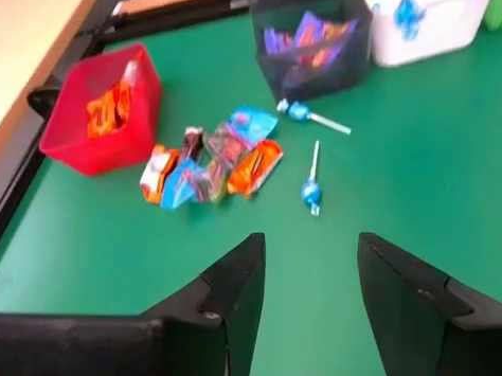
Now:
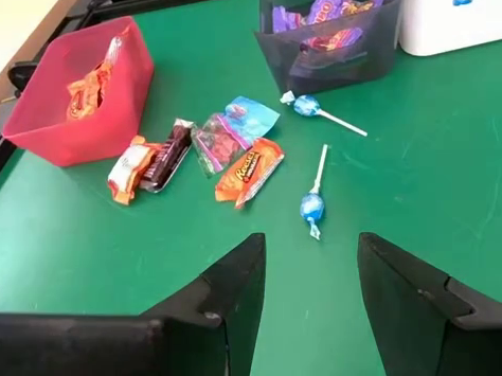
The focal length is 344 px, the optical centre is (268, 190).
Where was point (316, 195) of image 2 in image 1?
[313, 181]
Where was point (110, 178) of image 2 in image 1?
[142, 182]
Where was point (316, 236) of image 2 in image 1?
[315, 214]
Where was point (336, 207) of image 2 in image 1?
[330, 190]
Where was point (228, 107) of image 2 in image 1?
[232, 116]
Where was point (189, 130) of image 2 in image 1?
[200, 136]
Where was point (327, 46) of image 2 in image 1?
[313, 62]
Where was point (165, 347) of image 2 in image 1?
on the gripper
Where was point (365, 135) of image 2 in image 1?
[349, 132]
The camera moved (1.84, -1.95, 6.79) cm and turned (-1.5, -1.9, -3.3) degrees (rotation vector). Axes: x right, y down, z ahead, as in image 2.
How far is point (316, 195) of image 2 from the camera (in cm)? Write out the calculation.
Match in image 1: (313, 181)
Lens distortion: small
Corrected for the turn = (313, 181) rotated by (1.5, 1.9, 3.3) degrees = (325, 175)
Shift in y = 175 − 195 = -20 px
Pixels from centre = 175 − 190 = -15 px
Depth = (focal length × move down − pixels from centre × move ahead) ÷ shift = (344 × (-1.95) − (-15) × 6.79) ÷ (-20) = (-670.8 − (-101.85)) ÷ (-20) = -568.95 ÷ (-20) = 28.4 cm
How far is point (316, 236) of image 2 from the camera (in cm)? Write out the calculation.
Match in image 1: (315, 214)
Lens distortion: small
Corrected for the turn = (315, 214) rotated by (1.5, 1.9, 3.3) degrees = (325, 208)
Shift in y = 208 − 236 = -28 px
Pixels from centre = 208 − 190 = 18 px
Depth = (focal length × move down − pixels from centre × move ahead) ÷ shift = (344 × (-1.95) − 18 × 6.79) ÷ (-28) = (-670.8 − 122.22) ÷ (-28) = -793.02 ÷ (-28) = 28.3 cm
